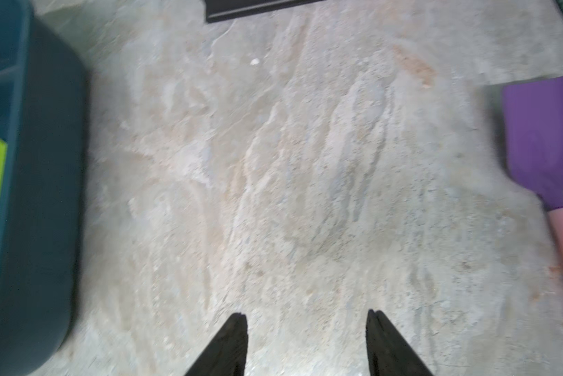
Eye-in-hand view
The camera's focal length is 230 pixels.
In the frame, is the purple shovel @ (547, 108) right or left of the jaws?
right
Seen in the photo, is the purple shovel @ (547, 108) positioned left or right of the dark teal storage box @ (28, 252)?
right
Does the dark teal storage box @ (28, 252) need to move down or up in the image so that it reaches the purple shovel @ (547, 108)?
up
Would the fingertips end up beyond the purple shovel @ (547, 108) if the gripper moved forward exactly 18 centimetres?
yes
